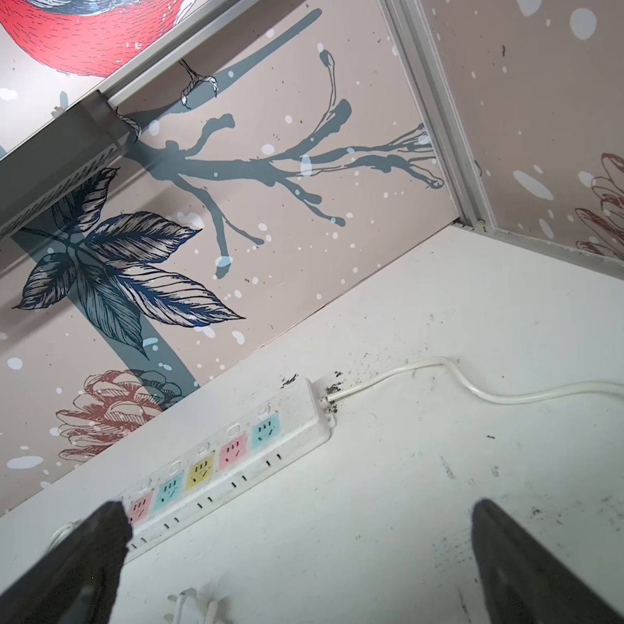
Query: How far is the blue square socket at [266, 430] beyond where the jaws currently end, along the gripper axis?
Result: About 9.0 in, forward only.
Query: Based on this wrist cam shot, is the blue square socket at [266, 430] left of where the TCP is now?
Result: Yes.
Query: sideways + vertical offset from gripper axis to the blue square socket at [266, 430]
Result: It's 1.2 in to the left and 7.5 in down.
